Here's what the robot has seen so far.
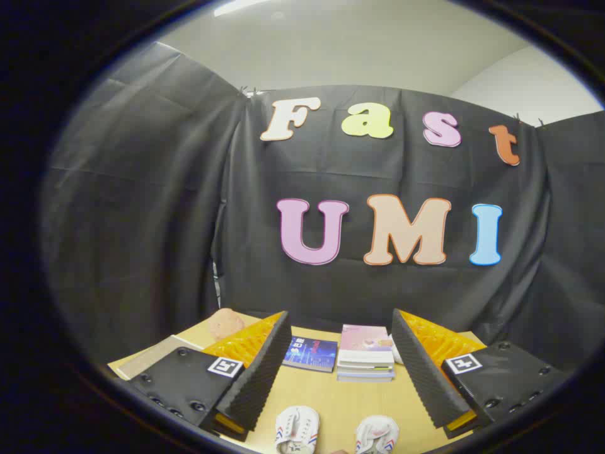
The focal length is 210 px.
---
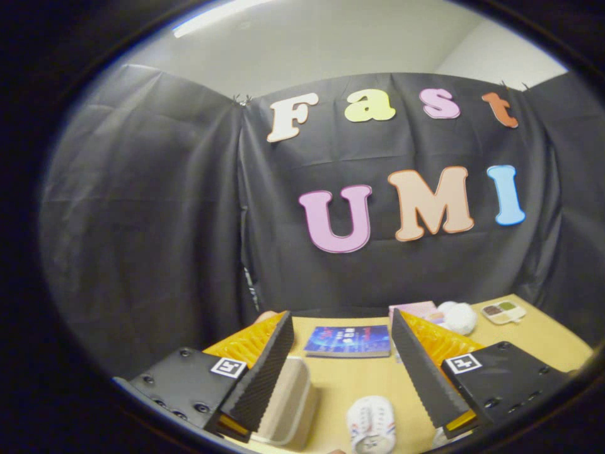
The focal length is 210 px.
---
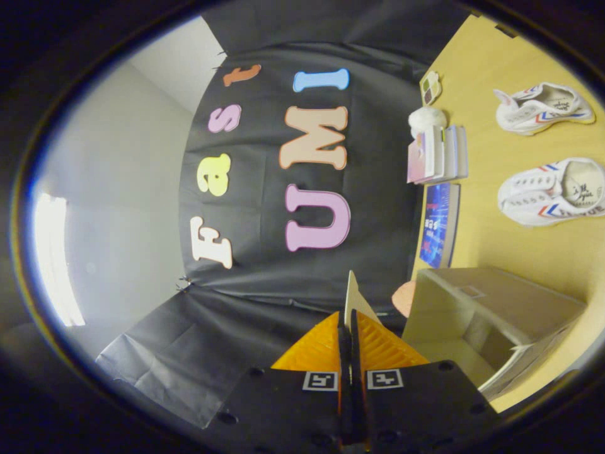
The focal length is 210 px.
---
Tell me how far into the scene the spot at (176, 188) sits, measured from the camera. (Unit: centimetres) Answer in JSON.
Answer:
{"answer_cm": 116.7}
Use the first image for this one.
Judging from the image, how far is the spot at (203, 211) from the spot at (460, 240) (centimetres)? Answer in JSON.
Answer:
{"answer_cm": 117.3}
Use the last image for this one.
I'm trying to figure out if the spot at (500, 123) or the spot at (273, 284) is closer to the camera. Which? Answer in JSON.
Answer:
{"answer": "spot at (500, 123)"}
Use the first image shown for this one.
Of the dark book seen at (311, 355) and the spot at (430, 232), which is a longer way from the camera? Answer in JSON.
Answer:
{"answer": "spot at (430, 232)"}
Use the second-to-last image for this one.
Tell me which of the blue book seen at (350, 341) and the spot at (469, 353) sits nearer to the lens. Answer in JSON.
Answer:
{"answer": "spot at (469, 353)"}
